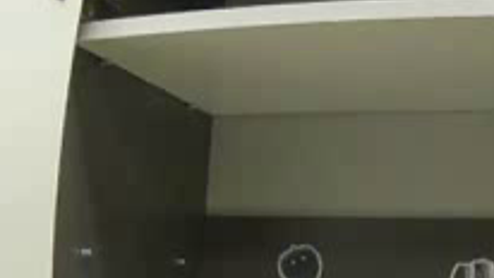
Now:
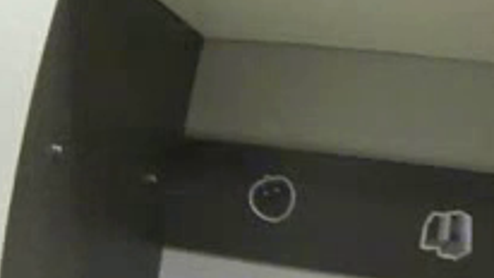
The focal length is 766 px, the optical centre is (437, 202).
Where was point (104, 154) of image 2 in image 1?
[132, 245]
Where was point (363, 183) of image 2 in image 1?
[386, 241]
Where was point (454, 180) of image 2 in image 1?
[473, 229]
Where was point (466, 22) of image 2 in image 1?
[463, 79]
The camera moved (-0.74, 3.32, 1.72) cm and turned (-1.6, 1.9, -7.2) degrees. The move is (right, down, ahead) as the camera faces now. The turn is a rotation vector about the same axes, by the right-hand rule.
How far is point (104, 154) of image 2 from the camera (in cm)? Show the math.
Same point in image 1: (132, 245)
Lens distortion: too large to triangulate
Depth by eye ≈ 56.1 cm
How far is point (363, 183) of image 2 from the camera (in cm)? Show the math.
Same point in image 1: (386, 241)
Lens distortion: too large to triangulate
Depth by eye ≈ 69.1 cm
